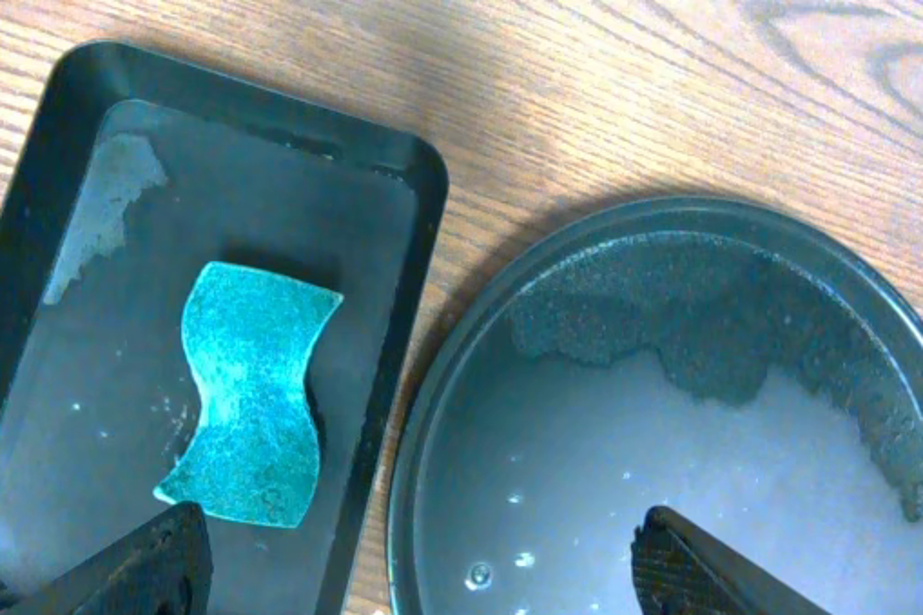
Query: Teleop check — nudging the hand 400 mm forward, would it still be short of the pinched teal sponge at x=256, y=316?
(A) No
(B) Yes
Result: (A) No
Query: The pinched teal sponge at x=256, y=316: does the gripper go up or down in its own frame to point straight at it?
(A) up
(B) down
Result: (B) down
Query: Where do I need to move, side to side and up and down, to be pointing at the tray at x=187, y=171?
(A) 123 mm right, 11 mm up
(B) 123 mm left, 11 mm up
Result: (B) 123 mm left, 11 mm up
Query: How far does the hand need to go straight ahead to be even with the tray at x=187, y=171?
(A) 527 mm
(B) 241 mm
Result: (B) 241 mm
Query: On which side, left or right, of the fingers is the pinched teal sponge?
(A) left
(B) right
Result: (A) left
